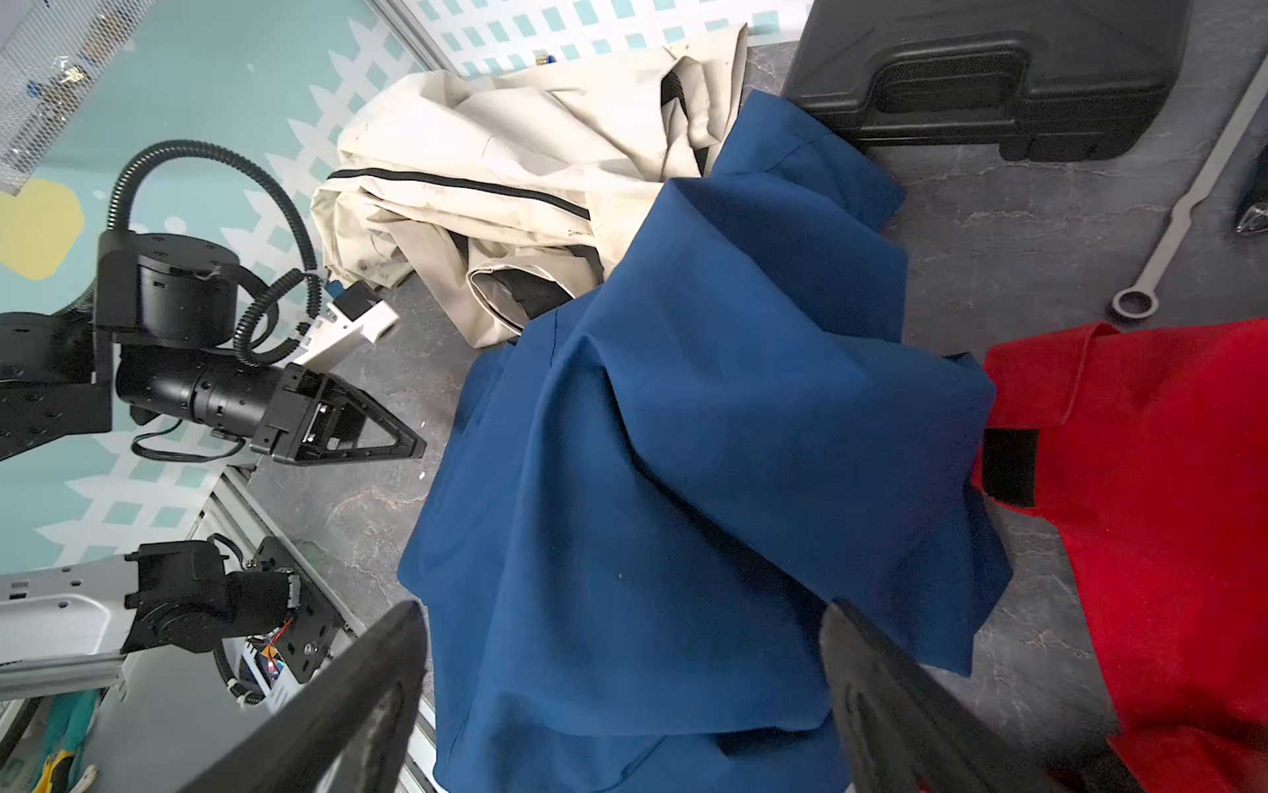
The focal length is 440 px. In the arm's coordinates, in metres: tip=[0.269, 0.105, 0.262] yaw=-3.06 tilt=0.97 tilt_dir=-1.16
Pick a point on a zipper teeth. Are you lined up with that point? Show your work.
Zipper teeth: pixel (557, 202)
Where the gripper would land if lowered straight down: (782, 615)
Error right in the picture ≈ -0.155 m
Error up in the picture ≈ 0.338 m
Picture right, in the arm's axes = (cos(yaw), sin(yaw)) = (cos(-3.06), sin(-3.06)) = (-0.997, -0.082)
Picture up, in the arm's axes = (-sin(yaw), cos(yaw)) = (0.082, -0.997)
Move = error right × picture right + error up × picture up = -0.155 × (-0.997, -0.082) + 0.338 × (0.082, -0.997) = (0.182, -0.324) m
Target = tip + move = (0.269, 0.105) + (0.182, -0.324) = (0.451, -0.219) m
Distance to move = √(0.182² + (-0.324)²) = 0.372 m
Lined up (within 0.02 m)? 0.372 ≥ 0.02, so no
